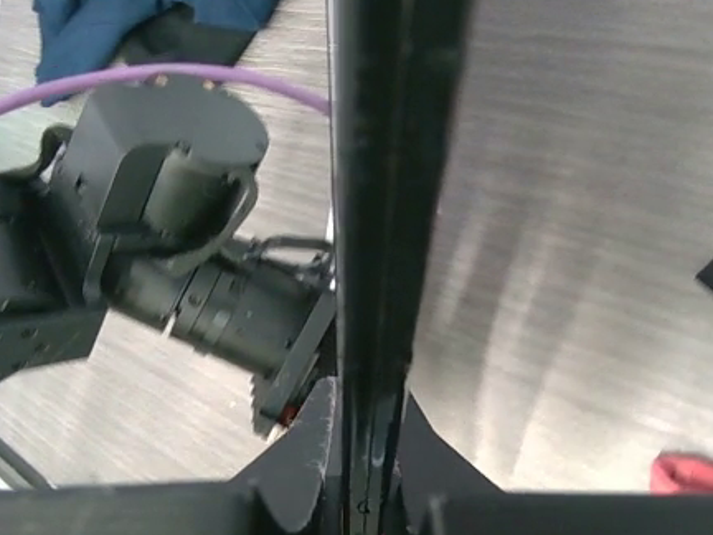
How far from the camera would you say the surface at (x=614, y=141) is? A rough figure will do. Answer: In this image, the depth of the surface at (x=614, y=141) is roughly 336 mm.
How far does the camera sit from the surface at (x=259, y=428)? A rough figure will do. Answer: The distance between the lens and the surface at (x=259, y=428) is 321 mm.
Along the viewing direction, how far away is the surface at (x=25, y=336)? A rough figure will do. Answer: The distance between the lens and the surface at (x=25, y=336) is 258 mm.
Which lies at a shorter distance from the camera: the surface at (x=565, y=118) or the surface at (x=205, y=383)? Answer: Comparing how far the surface at (x=565, y=118) and the surface at (x=205, y=383) are from the camera, the nearer is the surface at (x=565, y=118).
If I'm looking through this camera, how far away is the surface at (x=657, y=241)? A rough figure will do. Answer: Seen from the camera, the surface at (x=657, y=241) lies at a depth of 321 mm.
Distance between the surface at (x=205, y=383) and the surface at (x=565, y=118) please
A rough figure will do. Answer: The surface at (x=205, y=383) and the surface at (x=565, y=118) are 330 mm apart.
